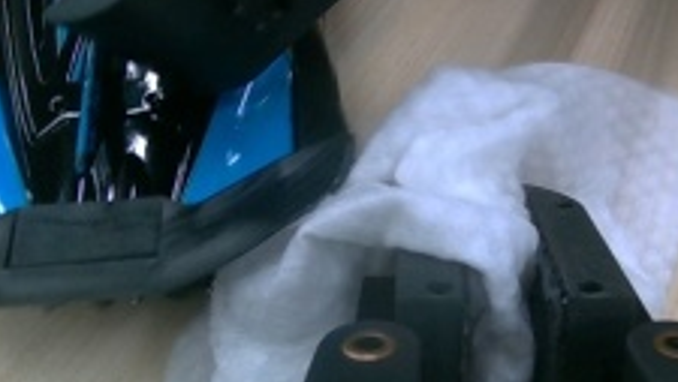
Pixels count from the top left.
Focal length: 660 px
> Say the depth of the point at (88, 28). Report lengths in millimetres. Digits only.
80
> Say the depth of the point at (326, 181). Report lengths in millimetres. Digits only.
82
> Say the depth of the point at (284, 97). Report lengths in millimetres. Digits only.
98
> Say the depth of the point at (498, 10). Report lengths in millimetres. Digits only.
150
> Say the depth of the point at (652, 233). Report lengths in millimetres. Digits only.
114
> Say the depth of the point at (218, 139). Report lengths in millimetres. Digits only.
97
